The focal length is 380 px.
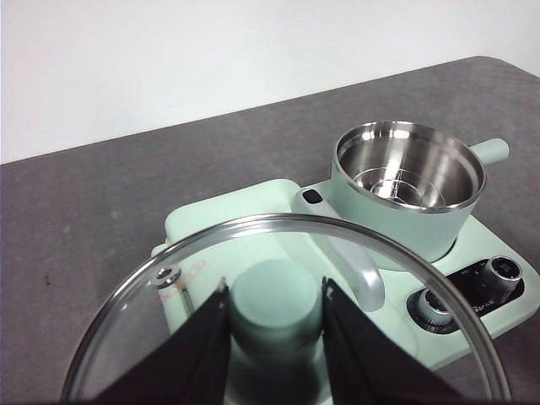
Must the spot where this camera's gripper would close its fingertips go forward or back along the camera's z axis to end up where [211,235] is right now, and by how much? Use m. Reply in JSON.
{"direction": "forward", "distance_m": 0.070}

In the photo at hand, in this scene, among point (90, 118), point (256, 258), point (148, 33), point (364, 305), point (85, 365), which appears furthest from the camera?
point (90, 118)

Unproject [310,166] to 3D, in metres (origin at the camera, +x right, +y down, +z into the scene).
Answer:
(0.056, -0.060, 0.632)

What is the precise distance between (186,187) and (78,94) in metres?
0.234

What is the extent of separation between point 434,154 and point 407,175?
0.129ft

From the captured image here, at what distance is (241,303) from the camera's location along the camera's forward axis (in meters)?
0.113

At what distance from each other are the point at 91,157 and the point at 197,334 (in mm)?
634

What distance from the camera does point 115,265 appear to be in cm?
47.8

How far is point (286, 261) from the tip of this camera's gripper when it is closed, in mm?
11

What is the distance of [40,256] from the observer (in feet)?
1.590

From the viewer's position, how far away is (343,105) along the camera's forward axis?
2.558 ft

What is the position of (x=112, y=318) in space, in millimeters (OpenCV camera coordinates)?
(-70, 49, 164)

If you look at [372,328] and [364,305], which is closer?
[372,328]

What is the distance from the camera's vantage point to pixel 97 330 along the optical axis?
0.158 m

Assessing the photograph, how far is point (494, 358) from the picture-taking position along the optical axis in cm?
14.2

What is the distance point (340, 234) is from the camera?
0.199 metres

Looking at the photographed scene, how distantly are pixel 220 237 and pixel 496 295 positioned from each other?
32.4 centimetres

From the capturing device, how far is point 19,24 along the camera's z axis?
0.524 m

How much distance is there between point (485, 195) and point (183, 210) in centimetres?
45.4

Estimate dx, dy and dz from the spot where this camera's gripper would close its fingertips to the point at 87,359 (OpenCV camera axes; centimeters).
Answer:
(-7.5, 3.2, 2.8)

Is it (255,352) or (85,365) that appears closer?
(255,352)

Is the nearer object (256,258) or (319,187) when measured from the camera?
(256,258)

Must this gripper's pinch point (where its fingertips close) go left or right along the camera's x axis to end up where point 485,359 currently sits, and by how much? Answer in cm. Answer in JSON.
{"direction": "right", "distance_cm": 7.7}

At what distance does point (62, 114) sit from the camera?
62.2 cm

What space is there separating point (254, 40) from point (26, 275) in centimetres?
51.2

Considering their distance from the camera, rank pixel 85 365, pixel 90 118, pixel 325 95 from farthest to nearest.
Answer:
pixel 325 95 > pixel 90 118 > pixel 85 365

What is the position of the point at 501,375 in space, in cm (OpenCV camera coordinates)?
(8.0, 6.2, 13.7)
